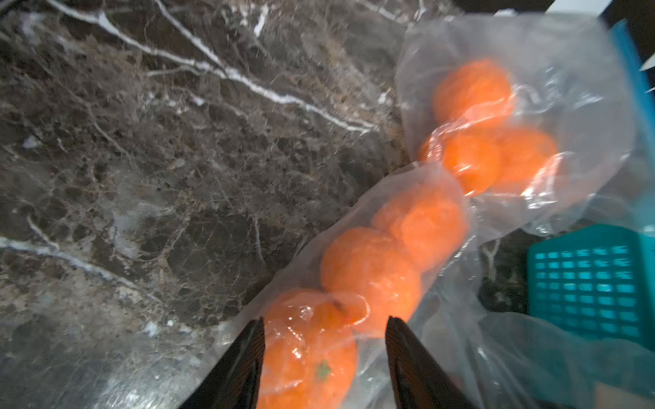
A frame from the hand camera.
How far apart sideways are the gripper tips and the orange @ <369, 271>, and in what direction (m)? Positive means right.
0.031

Would a 0.02 meters advance of the TCP along its approach vector fall short of the orange @ <369, 271>? Answer yes or no.
yes

